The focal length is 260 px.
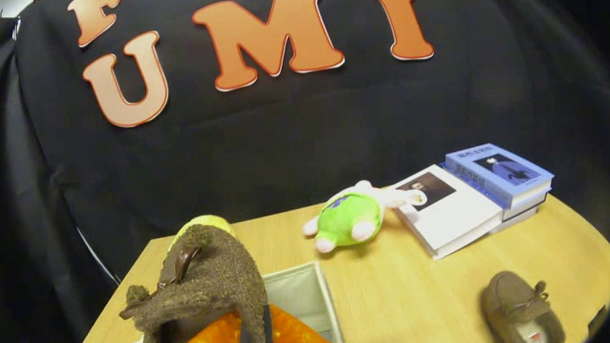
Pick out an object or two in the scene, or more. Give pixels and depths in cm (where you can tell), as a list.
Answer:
- brown suede shoe (206, 283)
- wooden table (419, 298): 33.9 cm
- open light-coloured storage box (308, 291): 26.0 cm
- white book (447, 210): 47.1 cm

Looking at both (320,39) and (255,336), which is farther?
(320,39)

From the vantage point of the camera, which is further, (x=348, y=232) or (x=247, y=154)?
(x=247, y=154)

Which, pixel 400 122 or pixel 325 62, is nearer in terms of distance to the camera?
pixel 325 62

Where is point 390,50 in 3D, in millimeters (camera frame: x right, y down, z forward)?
(258, -397, 658)

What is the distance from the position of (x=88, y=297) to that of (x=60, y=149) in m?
0.618

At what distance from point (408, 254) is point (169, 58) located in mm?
791

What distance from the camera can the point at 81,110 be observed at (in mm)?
605

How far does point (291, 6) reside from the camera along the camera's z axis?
0.587 m

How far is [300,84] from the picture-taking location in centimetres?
67.2

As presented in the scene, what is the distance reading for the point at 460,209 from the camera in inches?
17.83

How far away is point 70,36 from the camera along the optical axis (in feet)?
1.652

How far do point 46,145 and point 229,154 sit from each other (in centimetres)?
71.9

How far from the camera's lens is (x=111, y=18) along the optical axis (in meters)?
0.519

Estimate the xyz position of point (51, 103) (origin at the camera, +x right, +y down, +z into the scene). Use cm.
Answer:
(-84.7, -31.3, 56.7)

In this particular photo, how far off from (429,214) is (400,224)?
79mm

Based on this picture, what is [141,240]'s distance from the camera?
775 millimetres

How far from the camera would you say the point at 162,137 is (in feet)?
2.223
